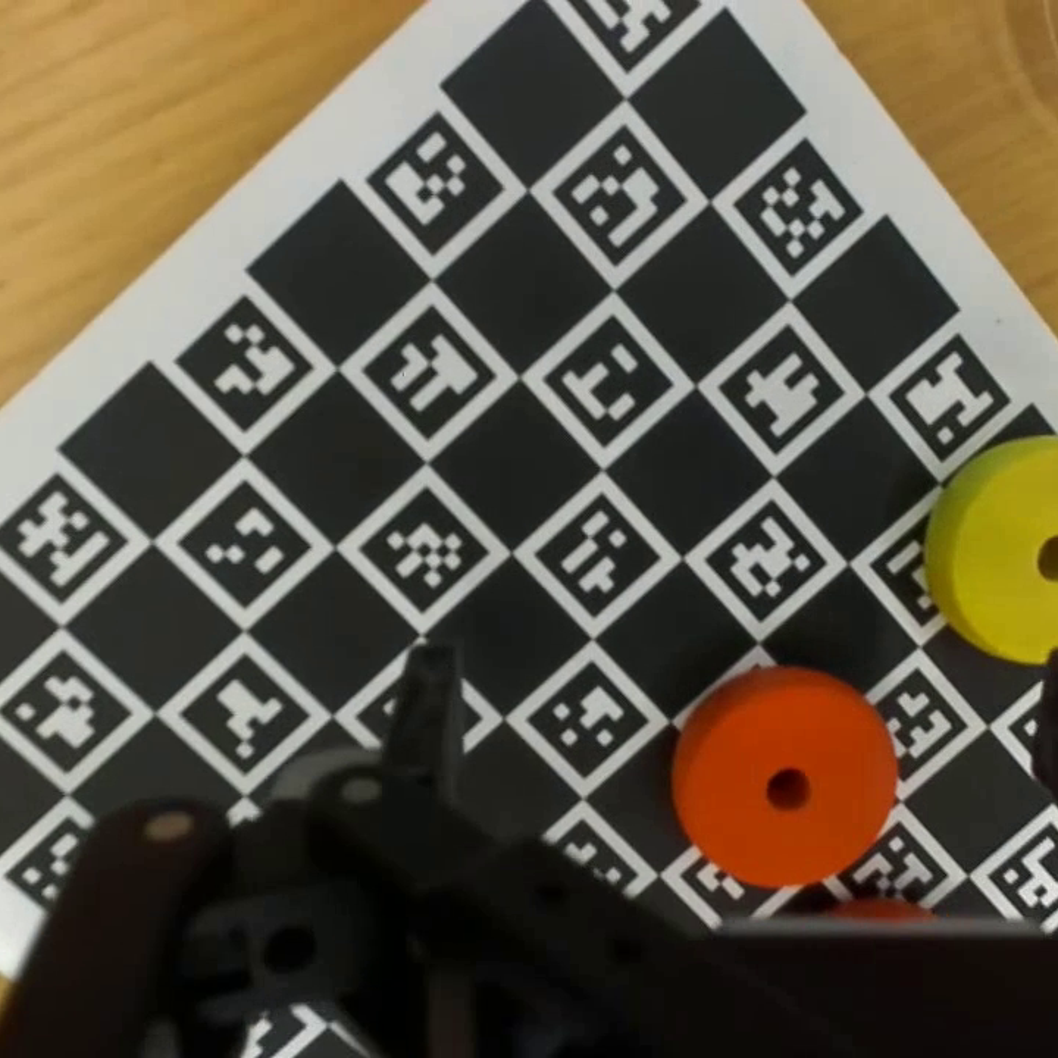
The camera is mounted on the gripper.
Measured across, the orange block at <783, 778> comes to 37 millimetres.
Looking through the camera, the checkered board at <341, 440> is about 169 millimetres away.
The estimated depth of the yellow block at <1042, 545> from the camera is 178 millimetres.
